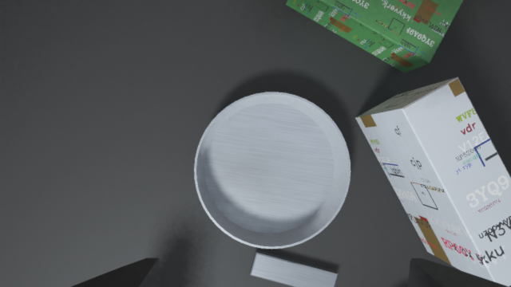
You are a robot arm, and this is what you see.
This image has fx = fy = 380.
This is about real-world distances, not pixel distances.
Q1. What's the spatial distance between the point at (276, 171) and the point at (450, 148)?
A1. 12.0 centimeters

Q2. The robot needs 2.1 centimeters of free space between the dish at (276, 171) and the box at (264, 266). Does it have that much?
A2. no

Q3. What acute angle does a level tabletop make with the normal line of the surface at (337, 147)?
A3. 12 degrees

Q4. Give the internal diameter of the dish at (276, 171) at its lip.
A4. 10.6 centimeters

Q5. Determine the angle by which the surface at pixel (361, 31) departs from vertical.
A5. 0 degrees

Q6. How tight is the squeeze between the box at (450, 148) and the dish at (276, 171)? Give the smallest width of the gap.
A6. 2.2 centimeters

